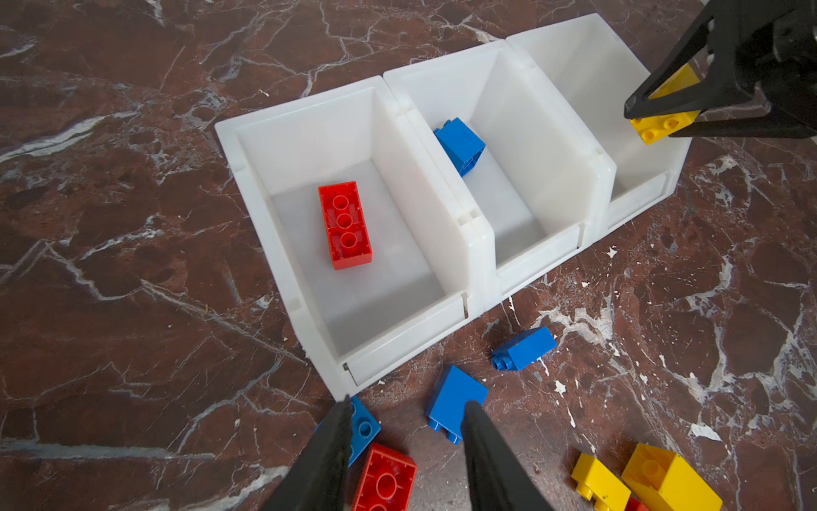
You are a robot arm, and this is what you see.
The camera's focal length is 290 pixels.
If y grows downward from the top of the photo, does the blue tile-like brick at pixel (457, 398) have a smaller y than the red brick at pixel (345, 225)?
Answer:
no
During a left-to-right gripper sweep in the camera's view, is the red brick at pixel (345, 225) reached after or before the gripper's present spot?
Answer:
before
